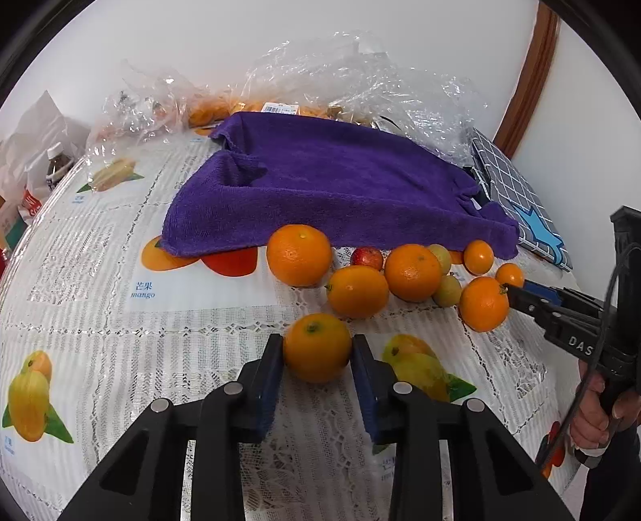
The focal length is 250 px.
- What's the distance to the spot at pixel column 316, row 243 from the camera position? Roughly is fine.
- Depth: 15 centimeters.
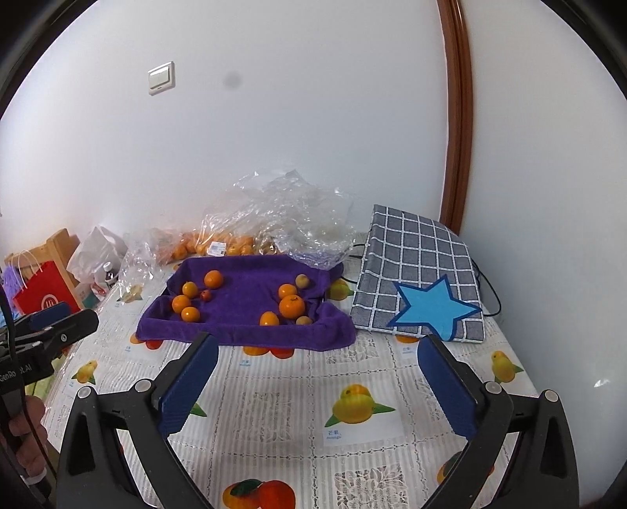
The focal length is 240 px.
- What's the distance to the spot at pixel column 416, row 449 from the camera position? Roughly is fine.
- Depth: 21 centimeters.
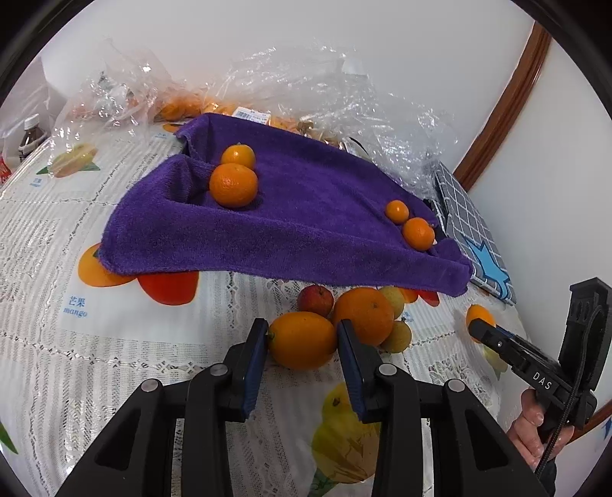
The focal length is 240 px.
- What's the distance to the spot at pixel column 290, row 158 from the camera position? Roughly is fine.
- Depth: 29 centimeters.
